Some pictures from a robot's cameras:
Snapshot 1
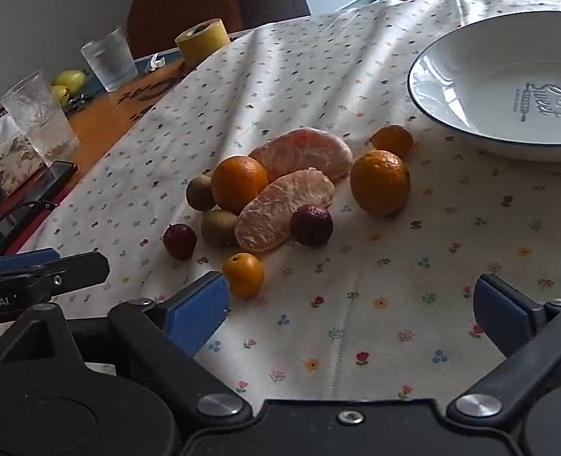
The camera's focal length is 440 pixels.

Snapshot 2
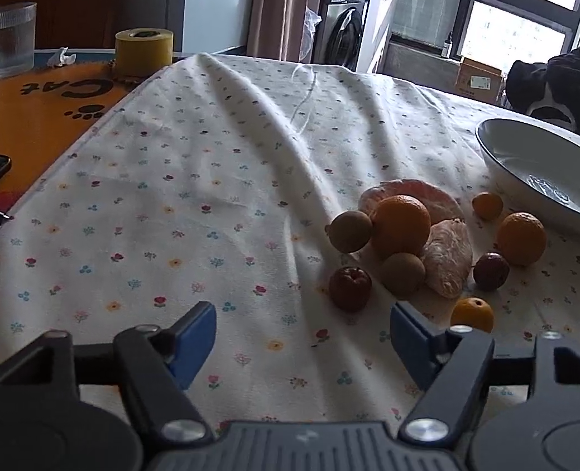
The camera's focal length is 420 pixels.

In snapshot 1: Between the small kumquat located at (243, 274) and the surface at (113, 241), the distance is 17cm.
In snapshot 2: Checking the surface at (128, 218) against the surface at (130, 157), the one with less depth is the surface at (128, 218).
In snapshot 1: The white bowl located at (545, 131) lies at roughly 25cm from the camera.
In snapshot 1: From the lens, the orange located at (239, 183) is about 30cm away.
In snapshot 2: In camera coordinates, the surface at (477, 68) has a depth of 224cm.
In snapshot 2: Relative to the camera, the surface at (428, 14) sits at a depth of 256cm.
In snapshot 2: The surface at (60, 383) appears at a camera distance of 7cm.
